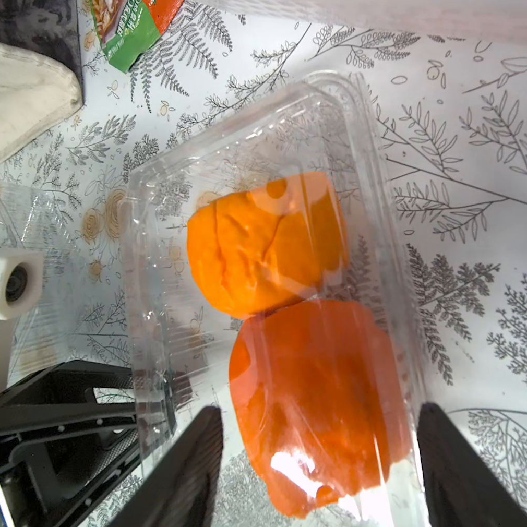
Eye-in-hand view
**Which direction, left or right, would you tug the green packet at [131, 14] to get it nearer the middle of the image?**
right

**Where would you grab the green packet at [131, 14], its right or left side, to pull it out toward the nearest side edge of the image?**
left

